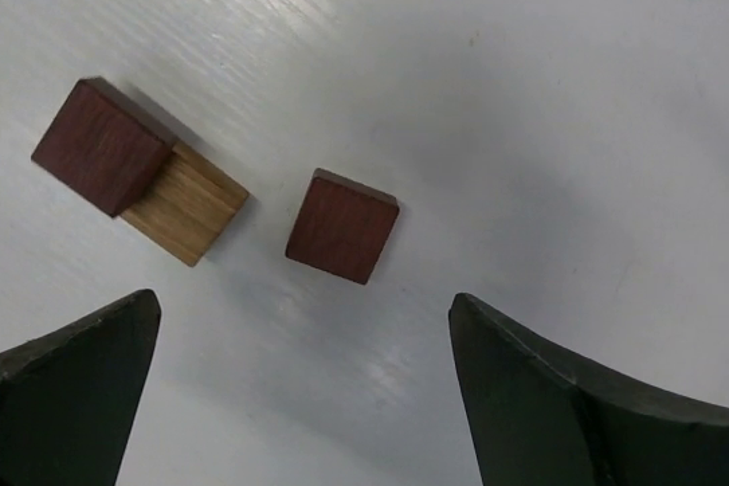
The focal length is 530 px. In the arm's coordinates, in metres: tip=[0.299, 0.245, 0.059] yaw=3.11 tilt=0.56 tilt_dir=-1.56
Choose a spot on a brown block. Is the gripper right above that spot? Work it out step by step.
Brown block: pixel (347, 219)
Spot straight below the gripper: (307, 266)
Gap right in the image ≈ 0.013 m
Gap up in the image ≈ 0.016 m
Image right, in the arm's axes = (cos(yaw), sin(yaw)) = (cos(3.11), sin(3.11)) = (-1.000, 0.032)
Image up, in the arm's axes = (-sin(yaw), cos(yaw)) = (-0.032, -1.000)
Move = gap right · image right + gap up · image up = 0.013 · (-1.000, 0.032) + 0.016 · (-0.032, -1.000) = (-0.014, -0.016) m
Target = tip + move = (0.299, 0.245) + (-0.014, -0.016) = (0.285, 0.229) m
Distance to move = √((-0.014)² + (-0.016)²) = 0.021 m
Lined up (within 0.02 m)? 0.021 ≥ 0.02, so no
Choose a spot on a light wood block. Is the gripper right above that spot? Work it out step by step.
Light wood block: pixel (192, 200)
Spot straight below the gripper: (307, 266)
Gap right in the image ≈ -0.037 m
Gap up in the image ≈ 0.023 m
Image right, in the arm's axes = (cos(yaw), sin(yaw)) = (cos(3.11), sin(3.11)) = (-1.000, 0.032)
Image up, in the arm's axes = (-sin(yaw), cos(yaw)) = (-0.032, -1.000)
Move = gap right · image right + gap up · image up = -0.037 · (-1.000, 0.032) + 0.023 · (-0.032, -1.000) = (0.036, -0.024) m
Target = tip + move = (0.299, 0.245) + (0.036, -0.024) = (0.335, 0.221) m
Distance to move = √(0.036² + (-0.024)²) = 0.043 m
Lined up (within 0.02 m)? 0.043 ≥ 0.02, so no
